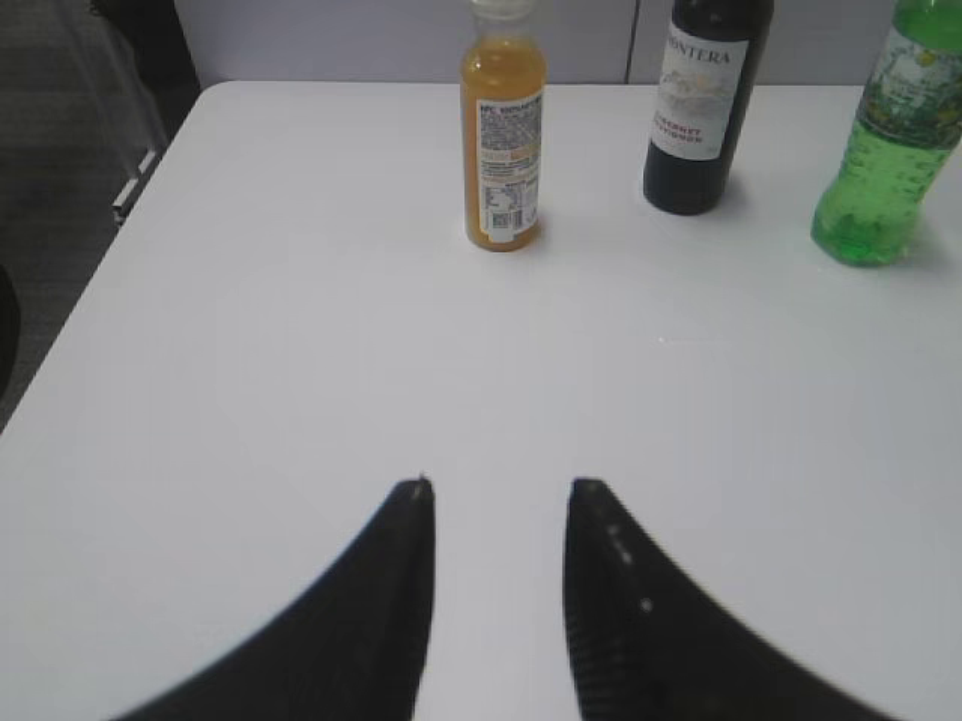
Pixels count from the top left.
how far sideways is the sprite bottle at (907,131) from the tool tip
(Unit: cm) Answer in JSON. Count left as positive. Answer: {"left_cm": -22.7}
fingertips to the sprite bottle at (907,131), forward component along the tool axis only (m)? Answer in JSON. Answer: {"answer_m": 0.322}
